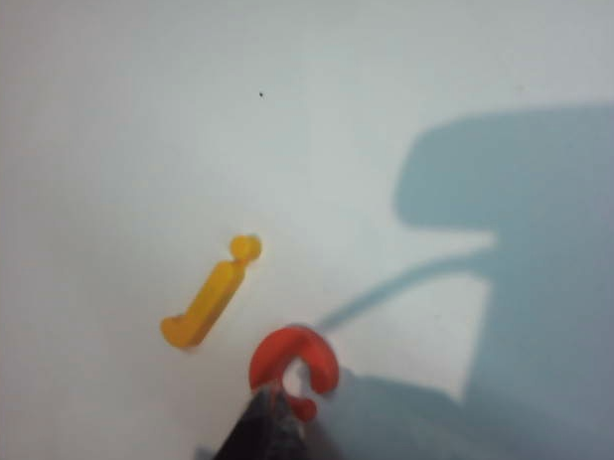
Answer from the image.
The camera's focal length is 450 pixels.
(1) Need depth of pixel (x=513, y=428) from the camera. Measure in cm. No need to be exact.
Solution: 9
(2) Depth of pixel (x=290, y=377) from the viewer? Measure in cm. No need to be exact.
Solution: 12
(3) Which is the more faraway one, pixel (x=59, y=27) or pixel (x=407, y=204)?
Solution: pixel (x=59, y=27)
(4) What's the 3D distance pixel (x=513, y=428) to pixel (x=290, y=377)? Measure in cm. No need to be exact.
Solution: 5
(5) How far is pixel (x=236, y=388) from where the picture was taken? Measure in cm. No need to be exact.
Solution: 13
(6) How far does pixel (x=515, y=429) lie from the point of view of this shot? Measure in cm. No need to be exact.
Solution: 9
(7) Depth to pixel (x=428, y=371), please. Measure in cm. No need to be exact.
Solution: 10
